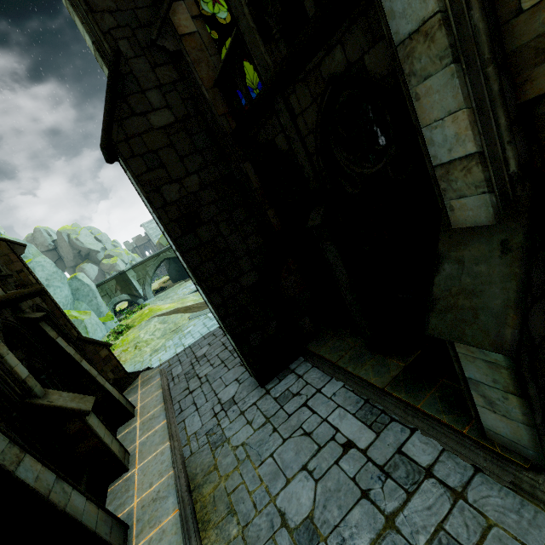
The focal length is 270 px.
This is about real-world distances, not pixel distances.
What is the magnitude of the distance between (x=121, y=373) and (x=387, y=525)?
11869 millimetres

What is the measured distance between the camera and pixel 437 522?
3.76m

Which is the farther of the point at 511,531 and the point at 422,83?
the point at 511,531

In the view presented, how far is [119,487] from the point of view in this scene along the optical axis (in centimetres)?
684

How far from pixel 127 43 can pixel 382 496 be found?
34.2 ft

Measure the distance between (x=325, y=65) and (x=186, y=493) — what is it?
8.68 m

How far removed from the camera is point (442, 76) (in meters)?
2.69

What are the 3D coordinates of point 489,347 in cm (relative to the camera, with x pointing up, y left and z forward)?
(-81, -232, 292)

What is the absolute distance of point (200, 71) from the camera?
690 cm

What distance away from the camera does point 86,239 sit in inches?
2308

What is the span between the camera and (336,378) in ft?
23.3

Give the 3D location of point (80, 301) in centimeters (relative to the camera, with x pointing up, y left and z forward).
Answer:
(-242, 1583, 2247)

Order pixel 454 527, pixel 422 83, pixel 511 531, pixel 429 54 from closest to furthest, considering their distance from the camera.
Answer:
pixel 429 54
pixel 422 83
pixel 511 531
pixel 454 527

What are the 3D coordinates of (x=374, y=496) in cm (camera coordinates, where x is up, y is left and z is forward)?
(-360, -164, 439)

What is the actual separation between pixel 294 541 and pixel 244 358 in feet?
13.6

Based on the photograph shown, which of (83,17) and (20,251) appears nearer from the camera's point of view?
(83,17)

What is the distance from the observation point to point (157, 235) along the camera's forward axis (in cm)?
6519

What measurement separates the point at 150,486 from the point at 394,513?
5423 millimetres

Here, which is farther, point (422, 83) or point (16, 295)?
point (16, 295)

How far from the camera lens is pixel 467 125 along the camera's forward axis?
8.97 ft

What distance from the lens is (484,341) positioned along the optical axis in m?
2.97

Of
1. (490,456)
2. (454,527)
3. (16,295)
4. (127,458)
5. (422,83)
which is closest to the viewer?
(422,83)

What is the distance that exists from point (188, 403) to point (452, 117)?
10.1 metres
